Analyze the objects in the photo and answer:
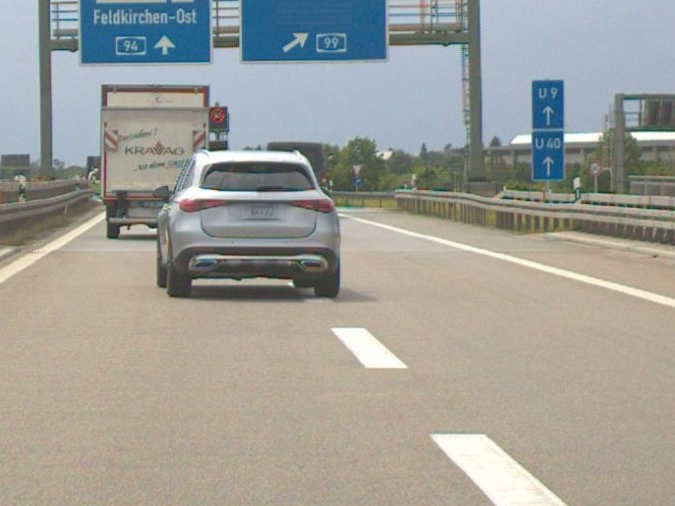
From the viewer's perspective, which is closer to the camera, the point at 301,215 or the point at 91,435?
the point at 91,435

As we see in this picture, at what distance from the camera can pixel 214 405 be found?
20065 millimetres

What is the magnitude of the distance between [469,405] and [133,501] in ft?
19.0

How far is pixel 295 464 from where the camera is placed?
646 inches

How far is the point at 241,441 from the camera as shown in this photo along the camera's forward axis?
17732 millimetres

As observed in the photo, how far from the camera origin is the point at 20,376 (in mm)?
22651

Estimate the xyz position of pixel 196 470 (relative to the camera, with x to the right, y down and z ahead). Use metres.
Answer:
(-0.67, 1.02, 16.17)

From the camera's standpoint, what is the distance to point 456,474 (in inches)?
633

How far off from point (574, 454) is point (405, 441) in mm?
1029

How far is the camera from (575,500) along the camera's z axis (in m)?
14.9

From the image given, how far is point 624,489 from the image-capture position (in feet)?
50.7

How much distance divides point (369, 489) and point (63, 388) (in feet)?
21.5

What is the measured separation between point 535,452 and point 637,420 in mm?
2307

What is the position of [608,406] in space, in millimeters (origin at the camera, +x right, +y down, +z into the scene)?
(1595, 896, 20279)

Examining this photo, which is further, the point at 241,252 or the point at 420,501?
the point at 241,252

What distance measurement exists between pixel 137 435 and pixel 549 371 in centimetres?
614

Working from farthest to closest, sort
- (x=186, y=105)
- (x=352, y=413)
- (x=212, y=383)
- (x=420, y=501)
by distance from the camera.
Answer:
(x=186, y=105) → (x=212, y=383) → (x=352, y=413) → (x=420, y=501)

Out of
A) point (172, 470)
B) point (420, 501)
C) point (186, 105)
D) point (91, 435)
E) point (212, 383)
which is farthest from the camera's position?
point (186, 105)

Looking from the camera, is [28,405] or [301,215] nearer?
[28,405]

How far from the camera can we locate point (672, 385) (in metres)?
22.2

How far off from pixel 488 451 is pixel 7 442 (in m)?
2.46

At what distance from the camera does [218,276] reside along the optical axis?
120ft

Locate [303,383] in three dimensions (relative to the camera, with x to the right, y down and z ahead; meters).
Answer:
(-0.22, 0.84, 22.09)
